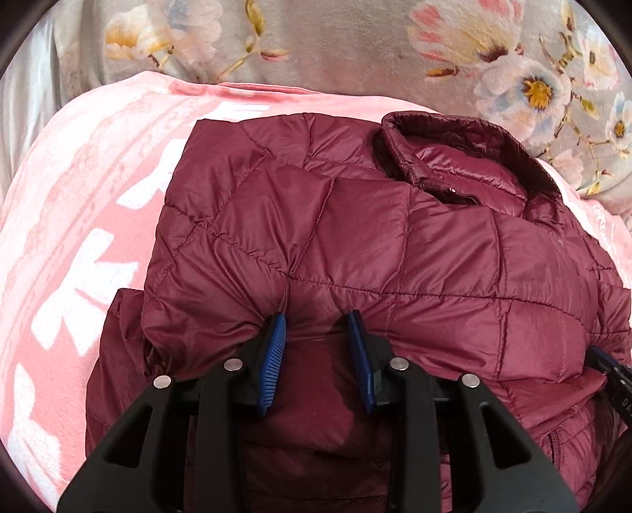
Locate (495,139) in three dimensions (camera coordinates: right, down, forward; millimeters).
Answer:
(214, -139, 205)

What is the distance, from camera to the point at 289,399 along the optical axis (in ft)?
0.285

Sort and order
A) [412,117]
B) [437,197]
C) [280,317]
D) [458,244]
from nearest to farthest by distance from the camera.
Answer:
1. [280,317]
2. [458,244]
3. [437,197]
4. [412,117]

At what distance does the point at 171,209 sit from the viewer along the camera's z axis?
12.4cm

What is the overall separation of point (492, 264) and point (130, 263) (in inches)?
9.60

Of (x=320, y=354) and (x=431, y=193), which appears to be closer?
(x=320, y=354)

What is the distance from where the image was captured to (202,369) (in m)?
0.094

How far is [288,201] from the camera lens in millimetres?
143

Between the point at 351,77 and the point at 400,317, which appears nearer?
the point at 400,317

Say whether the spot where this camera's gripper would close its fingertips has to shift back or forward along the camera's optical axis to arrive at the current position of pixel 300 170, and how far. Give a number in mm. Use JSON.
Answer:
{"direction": "forward", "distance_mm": 34}

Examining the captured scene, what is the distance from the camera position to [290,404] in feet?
0.278

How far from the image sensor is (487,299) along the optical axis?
0.112 meters

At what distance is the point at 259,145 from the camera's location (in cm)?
17.4

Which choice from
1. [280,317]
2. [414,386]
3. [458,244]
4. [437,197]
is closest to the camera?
[414,386]

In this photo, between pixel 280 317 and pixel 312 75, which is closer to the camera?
pixel 280 317

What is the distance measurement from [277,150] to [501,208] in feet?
0.710

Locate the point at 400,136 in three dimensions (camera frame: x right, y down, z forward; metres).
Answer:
(0.075, -0.107, 0.189)

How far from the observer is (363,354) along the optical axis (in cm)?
8.1

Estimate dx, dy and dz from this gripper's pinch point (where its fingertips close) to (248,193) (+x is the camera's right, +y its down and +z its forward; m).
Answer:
(-0.040, -0.072, 0.009)

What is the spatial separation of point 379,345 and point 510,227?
13.8 cm

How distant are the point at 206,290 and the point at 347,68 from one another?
14.11 inches

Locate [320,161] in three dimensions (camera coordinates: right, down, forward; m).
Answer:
(0.004, -0.078, 0.189)

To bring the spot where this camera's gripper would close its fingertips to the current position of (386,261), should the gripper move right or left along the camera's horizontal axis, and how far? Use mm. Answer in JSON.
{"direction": "right", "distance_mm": 38}

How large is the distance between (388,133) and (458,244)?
11.6 cm

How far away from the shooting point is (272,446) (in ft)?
0.240

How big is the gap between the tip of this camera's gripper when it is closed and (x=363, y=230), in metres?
0.057

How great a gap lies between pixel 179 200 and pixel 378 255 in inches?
4.67
